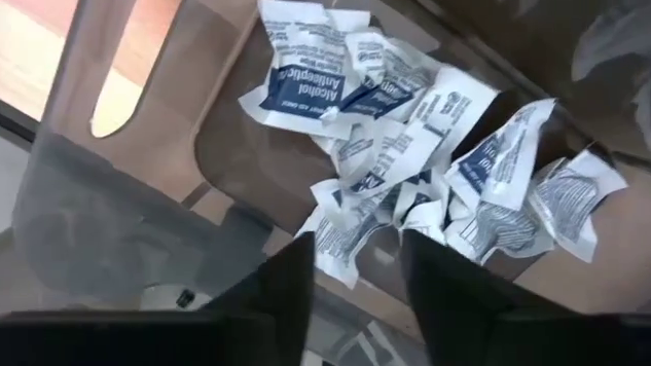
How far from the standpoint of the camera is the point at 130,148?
6.40 inches

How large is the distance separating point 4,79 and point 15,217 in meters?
0.077

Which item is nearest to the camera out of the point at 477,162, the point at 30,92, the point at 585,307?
the point at 477,162

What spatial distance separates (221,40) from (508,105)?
12.6 cm

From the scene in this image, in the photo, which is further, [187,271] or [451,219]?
[187,271]

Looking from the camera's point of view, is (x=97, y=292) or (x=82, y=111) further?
(x=97, y=292)

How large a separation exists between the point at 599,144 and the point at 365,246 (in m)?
0.115

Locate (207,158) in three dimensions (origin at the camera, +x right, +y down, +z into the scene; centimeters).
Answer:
(-5.7, -1.2, 16.1)

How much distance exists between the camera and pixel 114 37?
144mm

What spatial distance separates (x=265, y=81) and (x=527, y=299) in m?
0.119

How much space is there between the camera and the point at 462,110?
123 mm

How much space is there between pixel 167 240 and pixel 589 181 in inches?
8.14

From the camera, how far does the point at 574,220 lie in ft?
0.463

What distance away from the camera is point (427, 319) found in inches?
3.32

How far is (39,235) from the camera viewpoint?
0.613ft

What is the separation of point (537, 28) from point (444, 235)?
0.093 metres

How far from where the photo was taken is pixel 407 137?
0.434 feet

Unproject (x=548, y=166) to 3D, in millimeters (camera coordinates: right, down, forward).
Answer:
(99, -7, 146)

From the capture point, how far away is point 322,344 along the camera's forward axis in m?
0.199

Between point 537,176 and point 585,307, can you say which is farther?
point 585,307

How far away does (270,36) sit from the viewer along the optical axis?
12.9cm

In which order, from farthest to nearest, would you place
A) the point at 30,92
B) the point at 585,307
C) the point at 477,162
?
the point at 585,307, the point at 30,92, the point at 477,162

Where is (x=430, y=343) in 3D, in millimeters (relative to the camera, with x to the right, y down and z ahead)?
(26, 41, 83)
